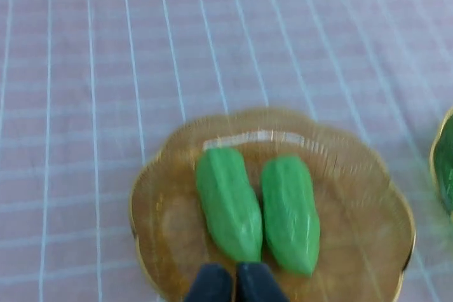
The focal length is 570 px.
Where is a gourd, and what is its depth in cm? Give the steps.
Pixel: (229, 203)
Opposite edges: (203, 213), (257, 199)
Apparent span = √((257 − 203)² + (213 − 199)²) = 56 px
True span ≈ 4.7 cm
Depth = focal length × true span ÷ apparent span = 570 × 4.7 ÷ 56 = 47.8 cm
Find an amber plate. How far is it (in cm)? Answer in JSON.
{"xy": [342, 298], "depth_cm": 45.1}
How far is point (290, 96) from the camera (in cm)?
60.8
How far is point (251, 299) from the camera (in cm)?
9.8
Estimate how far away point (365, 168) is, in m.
0.508
